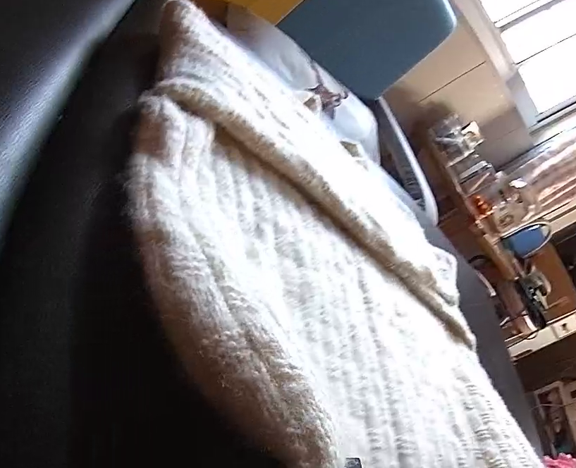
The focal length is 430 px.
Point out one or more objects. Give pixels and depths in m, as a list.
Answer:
- cream knit sweater (316, 297): 0.264 m

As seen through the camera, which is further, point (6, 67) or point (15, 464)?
point (6, 67)

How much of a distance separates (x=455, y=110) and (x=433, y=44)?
1.717 ft

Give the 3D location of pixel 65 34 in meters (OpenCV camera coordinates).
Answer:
(-0.166, -0.164, 0.277)

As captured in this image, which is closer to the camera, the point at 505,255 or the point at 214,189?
the point at 214,189

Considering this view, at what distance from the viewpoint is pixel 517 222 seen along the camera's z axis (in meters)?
1.661

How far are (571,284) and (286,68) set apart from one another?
199.4 centimetres

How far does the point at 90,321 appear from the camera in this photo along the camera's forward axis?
0.539 ft

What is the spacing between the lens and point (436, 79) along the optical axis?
1.479m

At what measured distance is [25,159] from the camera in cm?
19.4

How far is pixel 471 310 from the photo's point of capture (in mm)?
715

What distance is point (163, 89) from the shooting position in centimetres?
25.2

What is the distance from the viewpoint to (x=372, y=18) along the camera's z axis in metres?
1.025

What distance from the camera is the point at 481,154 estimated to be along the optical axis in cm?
175.8

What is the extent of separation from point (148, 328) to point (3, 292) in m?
0.064

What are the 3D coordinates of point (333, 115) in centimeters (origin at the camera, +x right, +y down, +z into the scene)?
(9.8, -27.3, 96.0)

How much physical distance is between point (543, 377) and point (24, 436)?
3.026 meters

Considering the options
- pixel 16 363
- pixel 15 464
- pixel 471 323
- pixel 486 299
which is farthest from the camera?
pixel 486 299
